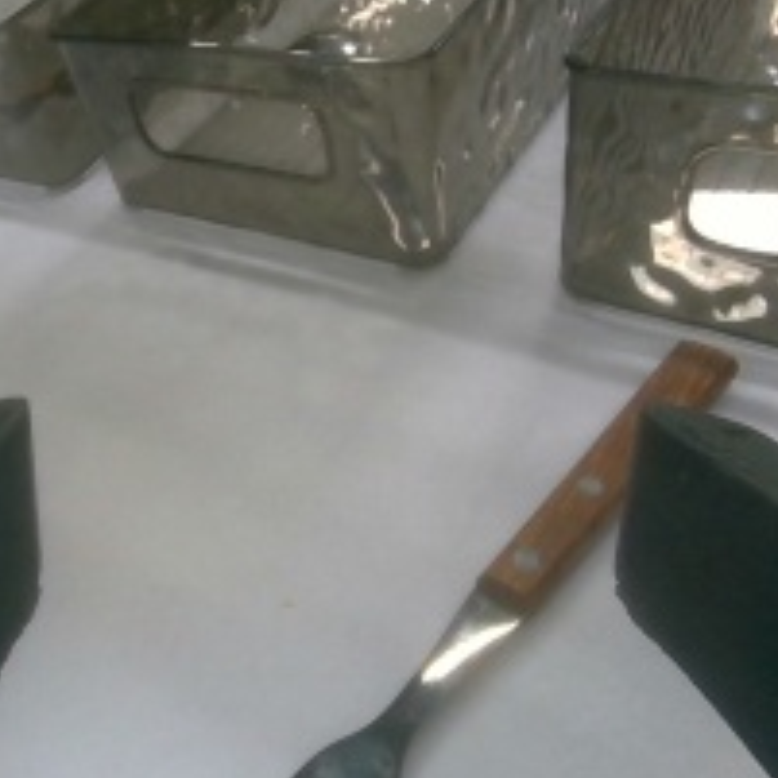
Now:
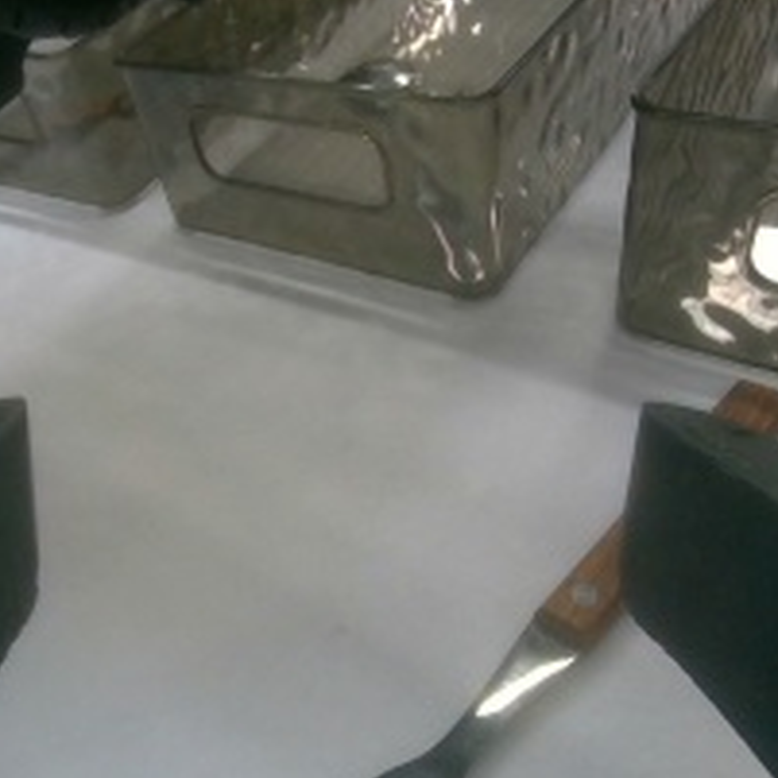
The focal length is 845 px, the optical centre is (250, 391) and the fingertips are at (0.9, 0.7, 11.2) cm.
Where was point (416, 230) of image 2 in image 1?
[360, 200]
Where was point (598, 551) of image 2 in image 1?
[539, 517]
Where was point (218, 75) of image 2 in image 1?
[157, 47]
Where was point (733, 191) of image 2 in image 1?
[670, 149]
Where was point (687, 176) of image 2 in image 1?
[624, 135]
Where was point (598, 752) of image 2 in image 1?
[539, 716]
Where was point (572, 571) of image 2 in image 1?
[514, 537]
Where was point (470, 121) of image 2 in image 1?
[407, 86]
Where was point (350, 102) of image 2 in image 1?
[290, 70]
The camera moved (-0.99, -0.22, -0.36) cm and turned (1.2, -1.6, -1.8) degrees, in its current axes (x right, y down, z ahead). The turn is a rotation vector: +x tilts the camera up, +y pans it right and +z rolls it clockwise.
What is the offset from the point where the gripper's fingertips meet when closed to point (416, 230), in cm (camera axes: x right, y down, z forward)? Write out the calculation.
Same point in image 1: (360, 200)
Lens distortion: small
Without the rotation = (360, 200) rotated by (-1.2, 1.6, 1.8) degrees = (389, 222)
Parallax in x = 389 - 416 = -27 px
Pixels from centre = 389 - 250 = 139 px
Depth = (focal length × move right - pixels from centre × move ahead) / parallax = (845 × (-0.99) - 139 × (-0.36)) / (-27) = (-836.55 - (-50.04)) / (-27) = -786.51 / (-27) = 29.1 cm
Right of the camera = (x - centre x) × depth / focal length = (416 - 250) × 29.1 / 845 = 5.7 cm
Down from the camera = (y - centre y) × depth / focal length = (230 - 391) × 29.1 / 845 = -5.5 cm
Offset = (right, down, depth) - fingertips = (5.7, -5.5, 29.1) - (0.9, 0.7, 11.2) = (4.8, -6.2, 17.9) cm
Between the fingers? no
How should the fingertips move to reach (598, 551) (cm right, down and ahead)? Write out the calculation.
Same point in image 1: (539, 517)
Lens distortion: small
Without the rotation = (539, 517) rotated by (-1.2, 1.6, 1.8) degrees = (562, 546)
Parallax in x = 562 - 598 = -36 px
Pixels from centre = 562 - 250 = 312 px
Depth = (focal length × move right - pixels from centre × move ahead) / parallax = (845 × (-0.99) - 312 × (-0.36)) / (-36) = (-836.55 - (-112.32)) / (-36) = -724.23 / (-36) = 20.1 cm
Right of the camera = (x - centre x) × depth / focal length = (598 - 250) × 20.1 / 845 = 8.3 cm
Down from the camera = (y - centre y) × depth / focal length = (551 - 391) × 20.1 / 845 = 3.8 cm
Offset = (right, down, depth) - fingertips = (8.3, 3.8, 20.1) - (0.9, 0.7, 11.2) = (7.4, 3.1, 8.9) cm
Between the fingers? no
